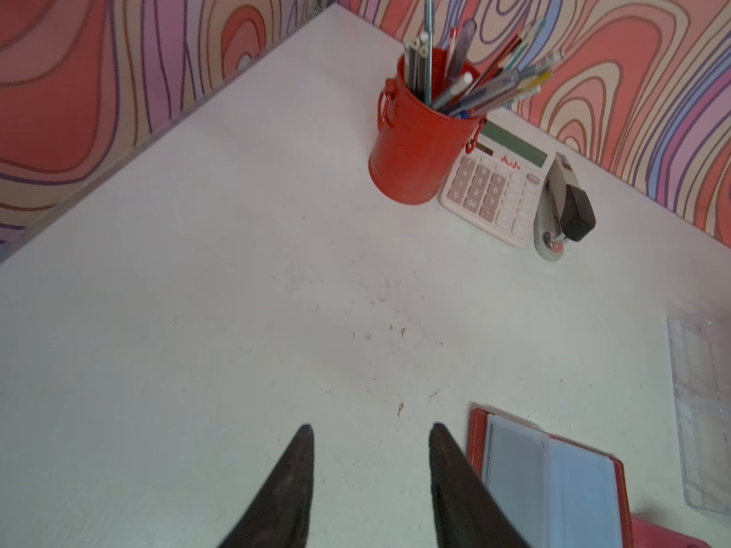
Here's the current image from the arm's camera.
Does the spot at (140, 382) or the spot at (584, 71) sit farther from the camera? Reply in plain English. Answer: Given the spot at (140, 382) and the spot at (584, 71), the farther one from the lens is the spot at (584, 71).
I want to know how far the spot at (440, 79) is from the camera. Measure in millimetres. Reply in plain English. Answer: The spot at (440, 79) lies at roughly 298 mm from the camera.
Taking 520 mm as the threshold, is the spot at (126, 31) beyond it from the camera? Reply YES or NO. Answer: NO.
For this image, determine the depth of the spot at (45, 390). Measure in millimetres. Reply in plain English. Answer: The estimated depth of the spot at (45, 390) from the camera is 218 mm.
